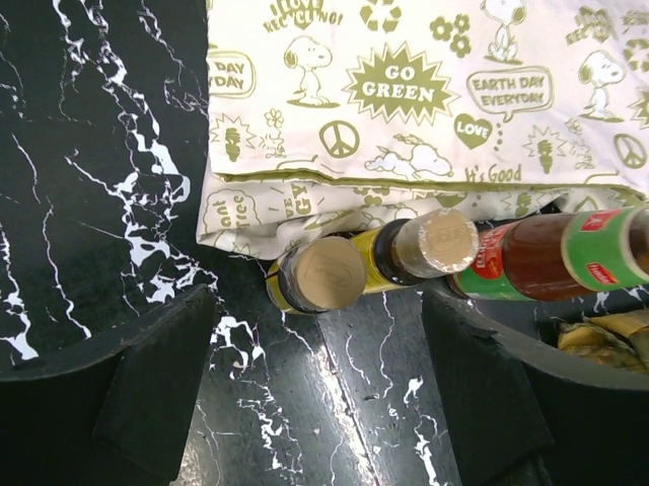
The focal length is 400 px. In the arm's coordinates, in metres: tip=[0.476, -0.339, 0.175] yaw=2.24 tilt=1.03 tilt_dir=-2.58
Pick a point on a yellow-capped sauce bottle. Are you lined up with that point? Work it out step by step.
Yellow-capped sauce bottle: at (318, 277)
Going straight down, the gripper lands at: (318, 298)
Error right in the picture ≈ 0.000 m
Error up in the picture ≈ 0.008 m
Picture right, in the arm's axes = (cos(yaw), sin(yaw)) = (cos(2.24), sin(2.24)) = (-0.620, 0.784)
Picture up, in the arm's axes = (-sin(yaw), cos(yaw)) = (-0.784, -0.620)
Move = error right × picture right + error up × picture up = 0.000 × (-0.620, 0.784) + 0.008 × (-0.784, -0.620) = (-0.006, -0.005) m
Goal = tip + move = (0.476, -0.339) + (-0.006, -0.005) = (0.470, -0.344) m
Length of the move = √((-0.006)² + (-0.005)²) = 0.008 m
Lined up (within 0.02 m)? 0.008 < 0.02, so yes
